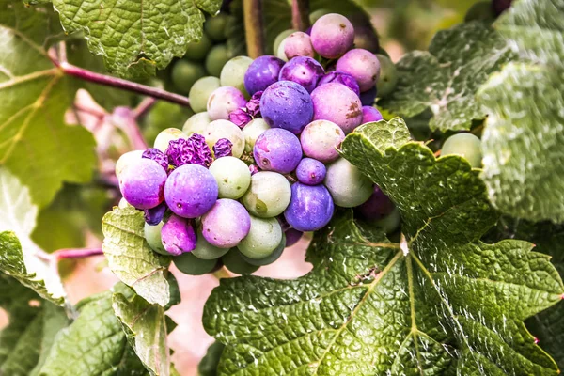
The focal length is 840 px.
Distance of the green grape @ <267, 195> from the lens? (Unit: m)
It's 0.230 m away.
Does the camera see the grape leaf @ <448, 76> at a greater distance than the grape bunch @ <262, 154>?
Yes.
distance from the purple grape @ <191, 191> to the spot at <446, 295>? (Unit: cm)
My estimate is 8.2 cm.
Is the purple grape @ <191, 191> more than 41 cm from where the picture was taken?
No.
